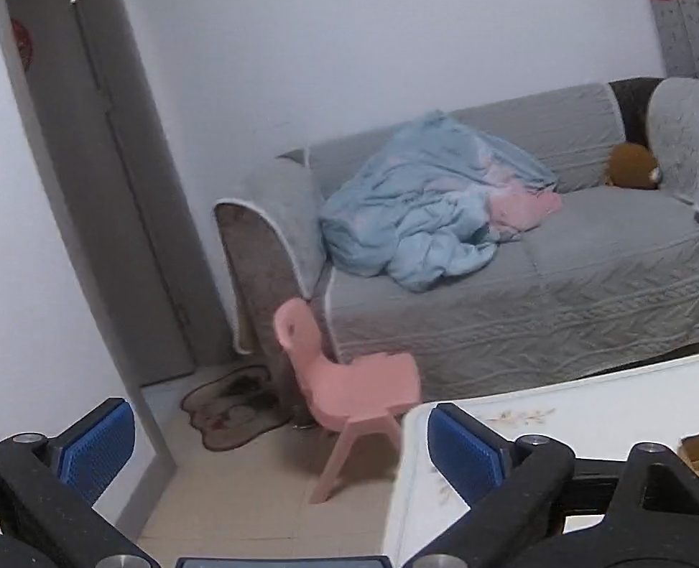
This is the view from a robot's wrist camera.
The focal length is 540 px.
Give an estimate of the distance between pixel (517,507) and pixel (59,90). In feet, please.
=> 7.1ft.
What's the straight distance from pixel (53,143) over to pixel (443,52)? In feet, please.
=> 5.0ft.
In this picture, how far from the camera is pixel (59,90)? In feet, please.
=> 5.7ft.
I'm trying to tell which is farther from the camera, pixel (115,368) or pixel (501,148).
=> Pixel (501,148).
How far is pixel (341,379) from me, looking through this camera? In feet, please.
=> 4.6ft.
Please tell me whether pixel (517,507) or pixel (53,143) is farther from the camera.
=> Pixel (53,143).
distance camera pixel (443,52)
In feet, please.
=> 6.0ft.
